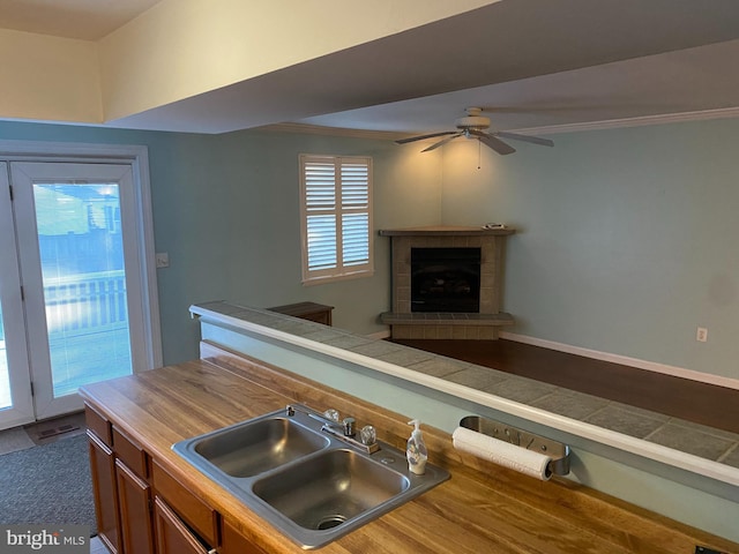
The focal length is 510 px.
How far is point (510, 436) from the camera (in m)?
1.438
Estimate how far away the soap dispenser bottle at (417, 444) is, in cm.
157.8
